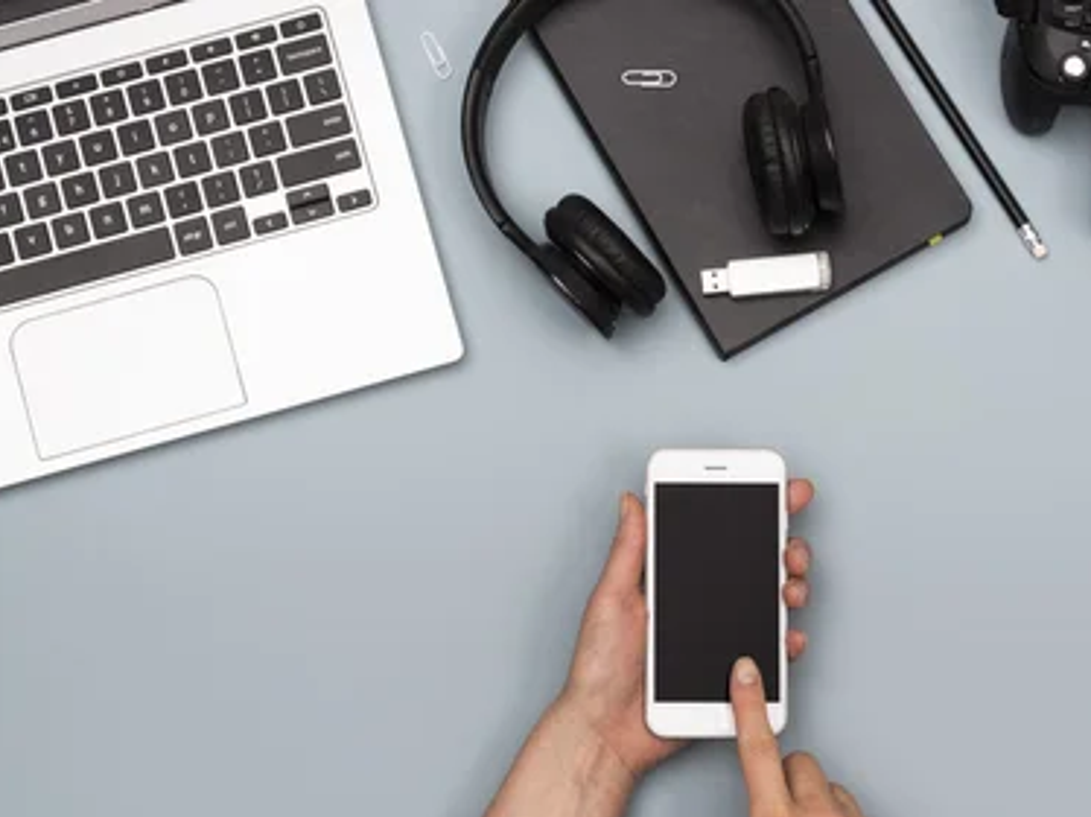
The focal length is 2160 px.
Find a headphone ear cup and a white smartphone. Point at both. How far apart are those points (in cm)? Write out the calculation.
Headphone ear cup: pixel (780, 161), depth ≈ 102.5 cm
White smartphone: pixel (716, 585), depth ≈ 104.2 cm
Gap in the image plane ≈ 20.3 cm
Depth gap = 104.2 - 102.5 = 1.7 cm
Total distance = sqrt(gap in the image plane^2 + depth gap^2) = sqrt(20.3^2 + 1.7^2) = 20.4 cm
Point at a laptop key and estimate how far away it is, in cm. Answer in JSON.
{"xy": [80, 266], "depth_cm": 104.7}
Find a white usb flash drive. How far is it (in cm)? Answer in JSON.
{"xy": [771, 275], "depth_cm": 105.6}
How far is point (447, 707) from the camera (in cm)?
105.7
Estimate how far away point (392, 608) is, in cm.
106.0
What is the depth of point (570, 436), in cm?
106.8
